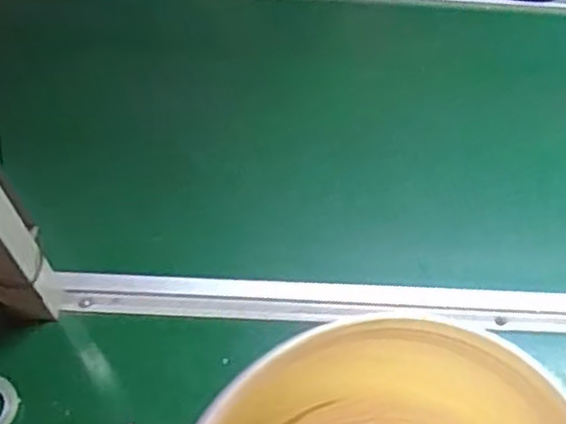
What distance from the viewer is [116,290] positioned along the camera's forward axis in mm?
665

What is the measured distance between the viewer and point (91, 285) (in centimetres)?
66.8

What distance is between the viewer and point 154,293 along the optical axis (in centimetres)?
66.3

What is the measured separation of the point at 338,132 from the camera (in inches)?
32.56

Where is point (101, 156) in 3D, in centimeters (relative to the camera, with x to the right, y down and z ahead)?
(-20.0, -6.2, 88.2)

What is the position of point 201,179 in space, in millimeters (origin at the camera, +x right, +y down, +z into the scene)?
(-88, -36, 869)

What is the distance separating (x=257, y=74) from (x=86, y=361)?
0.396 metres

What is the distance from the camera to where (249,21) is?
0.880m

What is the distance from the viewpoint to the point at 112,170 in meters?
0.884

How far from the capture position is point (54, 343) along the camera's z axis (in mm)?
645

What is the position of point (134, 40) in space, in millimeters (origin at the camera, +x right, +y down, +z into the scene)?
(-160, -194, 865)

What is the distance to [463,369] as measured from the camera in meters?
0.253

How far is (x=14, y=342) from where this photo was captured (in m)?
0.639
